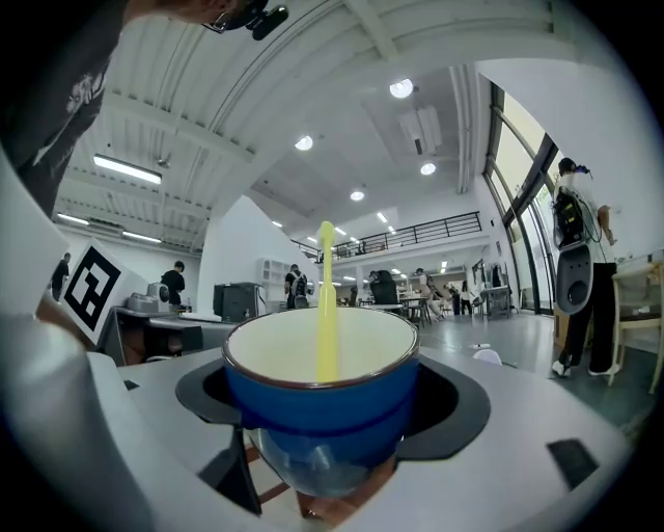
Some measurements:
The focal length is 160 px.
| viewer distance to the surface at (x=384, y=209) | 6.41 m. |
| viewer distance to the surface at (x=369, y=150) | 4.41 m. |
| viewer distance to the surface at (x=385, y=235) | 6.39 m. |
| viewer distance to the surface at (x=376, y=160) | 4.80 m. |
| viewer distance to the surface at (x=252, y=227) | 3.88 m. |
